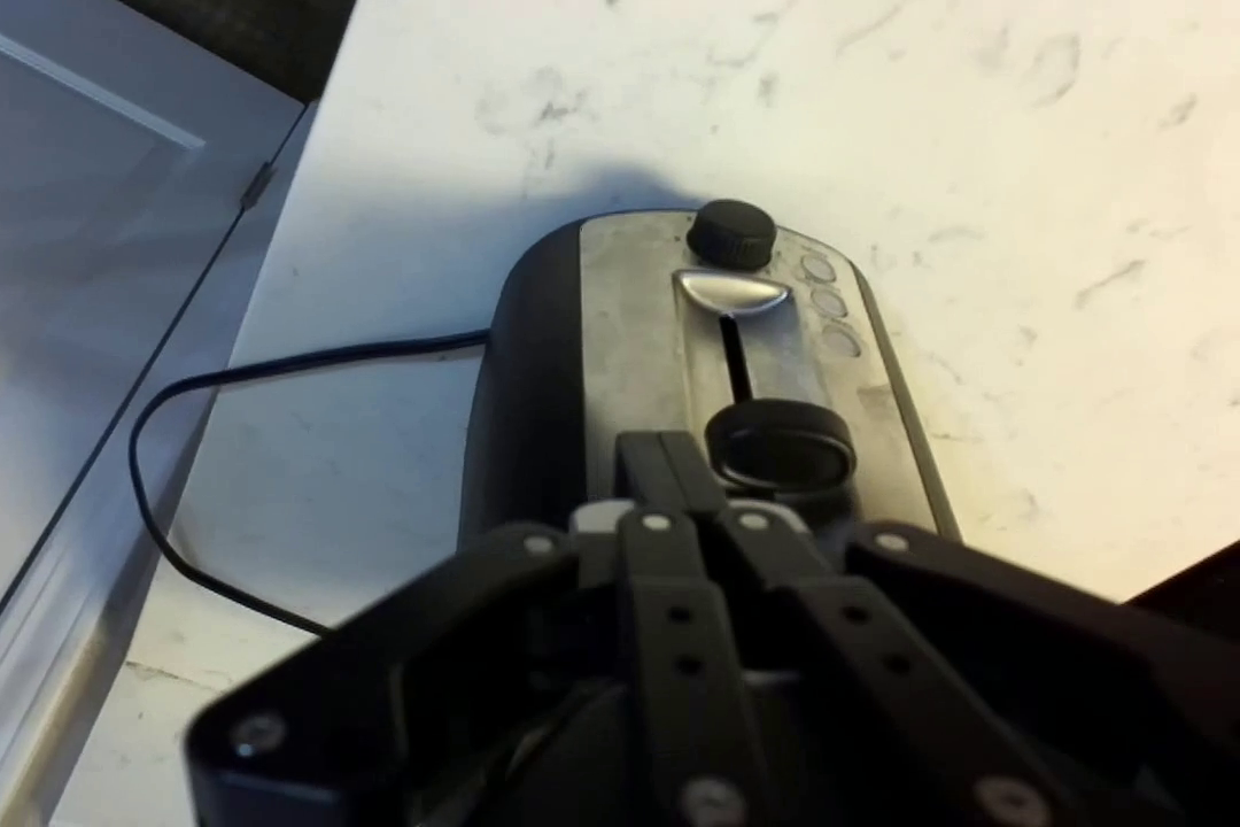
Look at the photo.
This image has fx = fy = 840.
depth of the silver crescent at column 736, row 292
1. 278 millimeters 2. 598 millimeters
1
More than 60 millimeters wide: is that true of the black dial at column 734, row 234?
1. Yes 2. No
2
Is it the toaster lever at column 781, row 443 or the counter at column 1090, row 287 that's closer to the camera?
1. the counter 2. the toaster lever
2
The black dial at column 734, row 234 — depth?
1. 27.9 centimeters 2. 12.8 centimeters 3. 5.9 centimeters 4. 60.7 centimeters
1
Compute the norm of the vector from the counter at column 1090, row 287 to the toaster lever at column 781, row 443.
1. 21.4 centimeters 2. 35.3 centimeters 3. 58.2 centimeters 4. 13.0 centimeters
1
